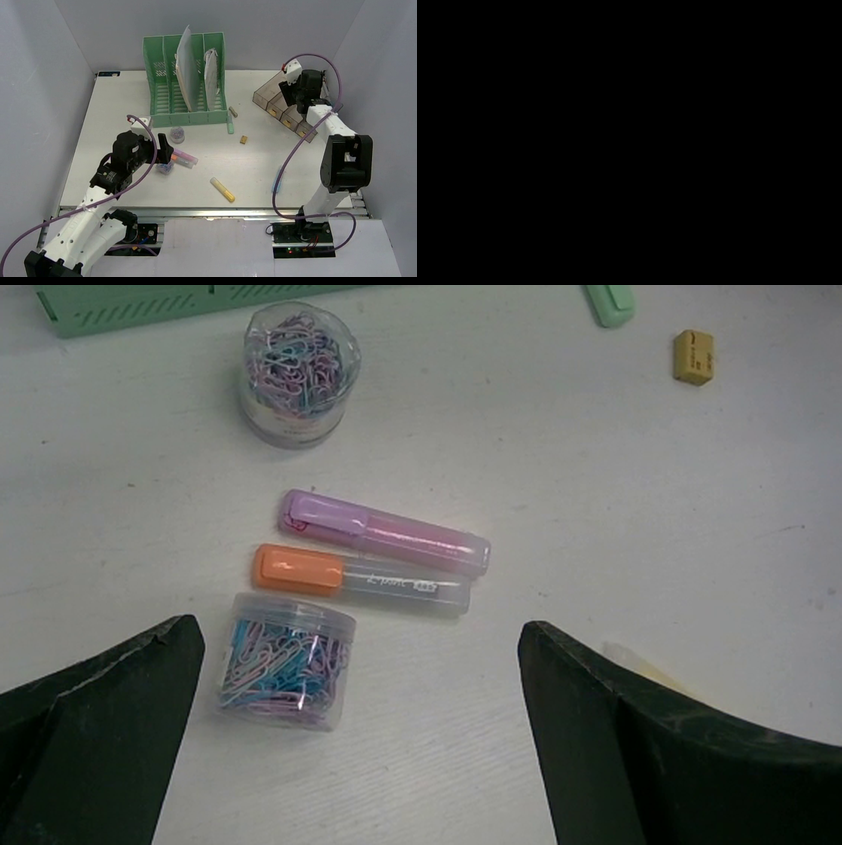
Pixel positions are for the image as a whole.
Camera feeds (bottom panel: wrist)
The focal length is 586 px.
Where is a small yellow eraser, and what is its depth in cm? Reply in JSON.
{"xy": [695, 354], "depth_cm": 39.1}
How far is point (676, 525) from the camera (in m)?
0.378
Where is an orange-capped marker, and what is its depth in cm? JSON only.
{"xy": [362, 580], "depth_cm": 30.8}
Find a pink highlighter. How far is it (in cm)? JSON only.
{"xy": [386, 533], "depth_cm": 31.6}
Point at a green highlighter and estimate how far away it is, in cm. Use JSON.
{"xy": [606, 286], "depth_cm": 38.0}
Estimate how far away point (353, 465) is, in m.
0.333
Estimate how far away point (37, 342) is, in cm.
30.4
